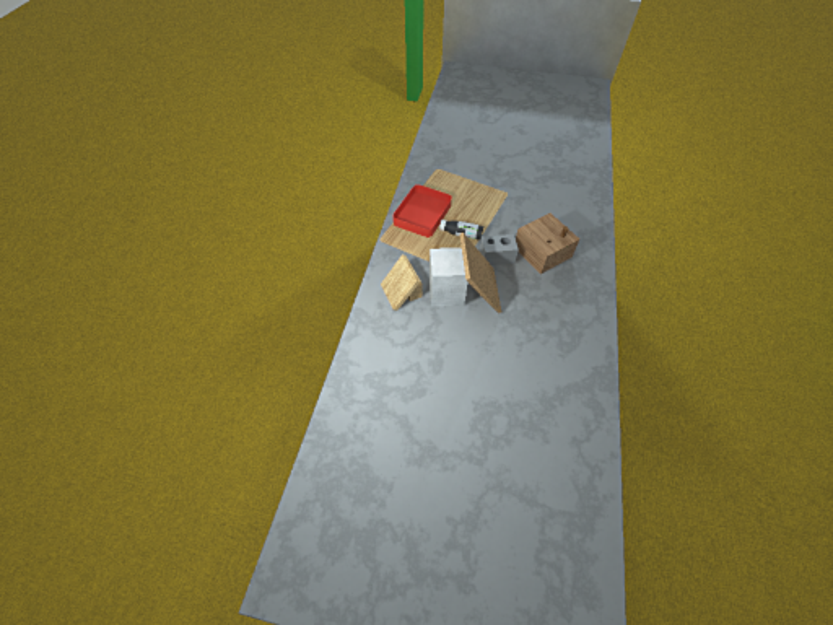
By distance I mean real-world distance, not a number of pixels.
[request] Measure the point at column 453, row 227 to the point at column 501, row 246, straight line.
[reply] 0.160 m
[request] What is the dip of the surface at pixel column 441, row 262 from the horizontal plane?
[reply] 0 deg
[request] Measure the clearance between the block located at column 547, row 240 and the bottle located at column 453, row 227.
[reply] 0.096 m
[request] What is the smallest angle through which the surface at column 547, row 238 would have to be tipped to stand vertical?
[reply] 90 deg
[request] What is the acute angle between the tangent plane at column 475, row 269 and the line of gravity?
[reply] 35 deg
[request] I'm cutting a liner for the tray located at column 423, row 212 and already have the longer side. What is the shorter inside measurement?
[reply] 0.128 m
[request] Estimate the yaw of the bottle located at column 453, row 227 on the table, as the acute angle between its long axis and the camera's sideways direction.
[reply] 16 deg
